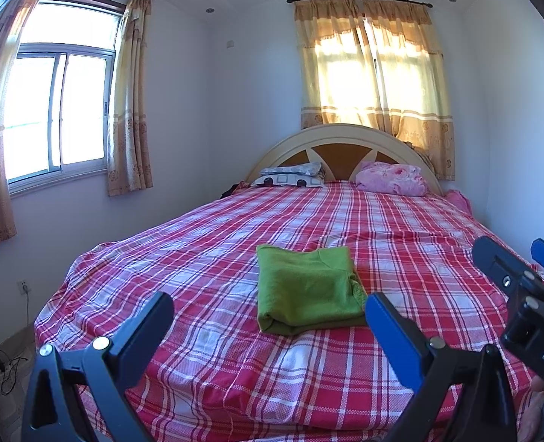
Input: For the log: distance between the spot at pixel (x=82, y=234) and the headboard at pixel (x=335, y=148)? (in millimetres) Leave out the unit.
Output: 1999
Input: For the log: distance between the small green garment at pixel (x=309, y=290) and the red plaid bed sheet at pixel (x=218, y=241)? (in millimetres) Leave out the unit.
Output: 401
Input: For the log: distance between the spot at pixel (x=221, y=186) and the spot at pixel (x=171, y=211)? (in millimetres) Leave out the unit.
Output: 636
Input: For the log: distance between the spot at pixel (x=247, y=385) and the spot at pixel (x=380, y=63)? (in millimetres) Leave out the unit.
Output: 2357
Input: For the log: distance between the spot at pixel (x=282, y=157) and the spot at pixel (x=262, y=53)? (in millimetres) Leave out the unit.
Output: 1337
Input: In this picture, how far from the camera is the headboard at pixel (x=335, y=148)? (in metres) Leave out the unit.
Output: 1.782
